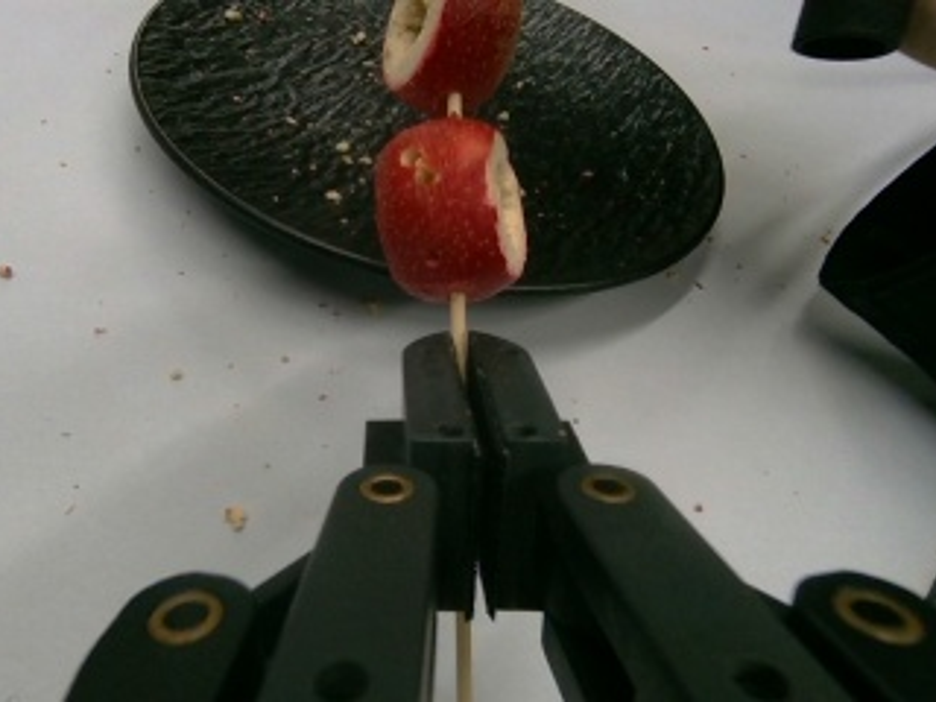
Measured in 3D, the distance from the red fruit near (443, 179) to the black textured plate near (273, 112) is 144 millimeters.
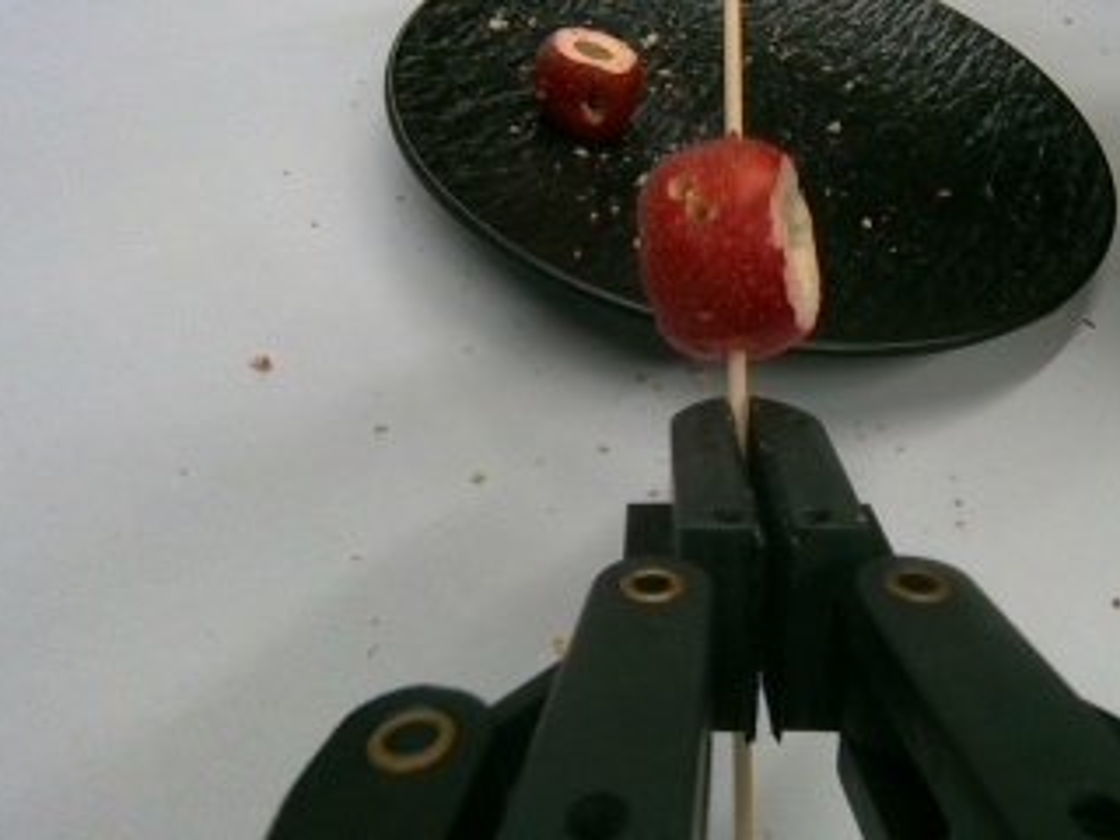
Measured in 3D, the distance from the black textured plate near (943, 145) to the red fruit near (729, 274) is 185 millimeters.
